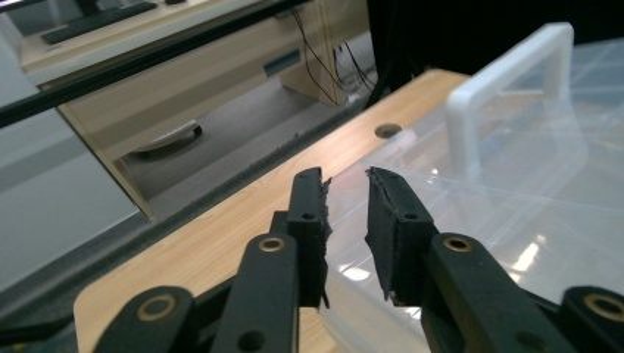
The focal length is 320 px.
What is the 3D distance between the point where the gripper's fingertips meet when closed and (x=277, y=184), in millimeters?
430

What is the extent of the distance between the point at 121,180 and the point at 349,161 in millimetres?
1182

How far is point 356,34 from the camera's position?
180.7cm

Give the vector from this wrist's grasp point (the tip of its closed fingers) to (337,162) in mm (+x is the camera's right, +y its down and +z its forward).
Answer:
(33, -25, 437)

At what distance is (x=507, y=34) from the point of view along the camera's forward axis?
1.044 metres

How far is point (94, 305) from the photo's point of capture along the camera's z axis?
42.5 cm

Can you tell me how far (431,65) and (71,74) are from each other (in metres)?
1.391

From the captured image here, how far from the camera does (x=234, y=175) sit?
1.612 metres

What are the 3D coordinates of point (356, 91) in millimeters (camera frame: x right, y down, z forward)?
(277, -528, 2001)

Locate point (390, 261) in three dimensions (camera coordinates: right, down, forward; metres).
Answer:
(0.020, 0.021, 0.081)

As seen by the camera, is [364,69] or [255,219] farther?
[364,69]

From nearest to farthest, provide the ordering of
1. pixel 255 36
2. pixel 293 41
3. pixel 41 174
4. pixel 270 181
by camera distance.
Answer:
1. pixel 270 181
2. pixel 41 174
3. pixel 255 36
4. pixel 293 41

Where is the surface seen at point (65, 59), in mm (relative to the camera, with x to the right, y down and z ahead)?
(-832, -393, 1066)

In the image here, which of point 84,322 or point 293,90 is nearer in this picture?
point 84,322

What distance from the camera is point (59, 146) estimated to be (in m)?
1.146

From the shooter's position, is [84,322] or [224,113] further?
[224,113]

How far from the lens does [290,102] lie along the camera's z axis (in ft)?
6.844

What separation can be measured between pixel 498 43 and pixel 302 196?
4.163ft

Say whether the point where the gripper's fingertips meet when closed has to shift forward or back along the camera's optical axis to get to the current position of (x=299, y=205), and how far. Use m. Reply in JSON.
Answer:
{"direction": "back", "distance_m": 0.028}

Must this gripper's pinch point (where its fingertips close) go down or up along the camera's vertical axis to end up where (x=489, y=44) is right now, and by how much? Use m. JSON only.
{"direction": "up", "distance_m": 0.463}

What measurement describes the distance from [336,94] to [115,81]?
1.222 metres

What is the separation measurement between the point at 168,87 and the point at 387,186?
1419 mm

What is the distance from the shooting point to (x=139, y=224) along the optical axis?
1461 mm

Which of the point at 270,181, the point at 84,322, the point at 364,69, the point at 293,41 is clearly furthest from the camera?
the point at 364,69

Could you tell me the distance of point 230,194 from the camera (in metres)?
1.510

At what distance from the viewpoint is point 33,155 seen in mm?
1110

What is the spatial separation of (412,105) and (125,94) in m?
1.119
